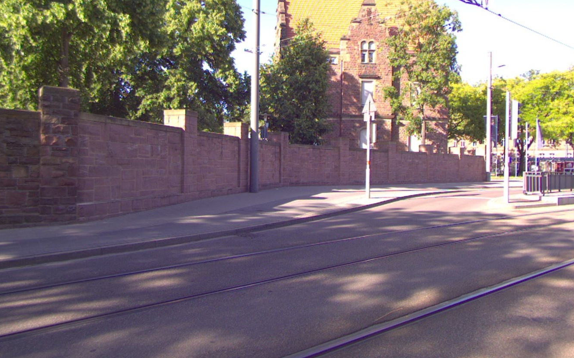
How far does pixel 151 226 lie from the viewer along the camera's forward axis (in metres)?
8.43

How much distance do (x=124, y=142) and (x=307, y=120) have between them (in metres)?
16.4

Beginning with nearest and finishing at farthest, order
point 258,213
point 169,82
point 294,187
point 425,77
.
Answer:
point 258,213 → point 294,187 → point 169,82 → point 425,77

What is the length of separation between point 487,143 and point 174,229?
35254 mm

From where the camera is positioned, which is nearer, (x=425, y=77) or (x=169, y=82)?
(x=169, y=82)

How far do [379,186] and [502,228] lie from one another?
1177 centimetres

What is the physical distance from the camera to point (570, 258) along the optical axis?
7.29 meters

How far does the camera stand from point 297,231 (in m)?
9.14

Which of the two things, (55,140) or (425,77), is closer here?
(55,140)

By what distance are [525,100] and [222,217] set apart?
55987 mm

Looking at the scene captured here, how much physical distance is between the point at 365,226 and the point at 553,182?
1732 cm

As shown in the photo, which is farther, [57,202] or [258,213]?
[258,213]

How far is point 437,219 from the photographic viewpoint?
1158cm

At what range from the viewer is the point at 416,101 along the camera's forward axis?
39020 mm

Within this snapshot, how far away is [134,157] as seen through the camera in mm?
10681

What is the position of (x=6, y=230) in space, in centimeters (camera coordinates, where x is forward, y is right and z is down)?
(771, -526, 93)

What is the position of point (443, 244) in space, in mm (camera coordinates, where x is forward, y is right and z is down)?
(8260, 2905, 1167)

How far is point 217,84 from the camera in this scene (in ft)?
116

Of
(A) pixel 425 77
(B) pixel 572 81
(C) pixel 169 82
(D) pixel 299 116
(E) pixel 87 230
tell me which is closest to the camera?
(E) pixel 87 230

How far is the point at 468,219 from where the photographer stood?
11.9 m

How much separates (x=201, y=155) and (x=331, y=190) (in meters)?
6.89

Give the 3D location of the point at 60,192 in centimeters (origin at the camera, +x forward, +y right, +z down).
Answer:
(863, -473, 27)

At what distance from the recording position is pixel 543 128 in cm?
4901
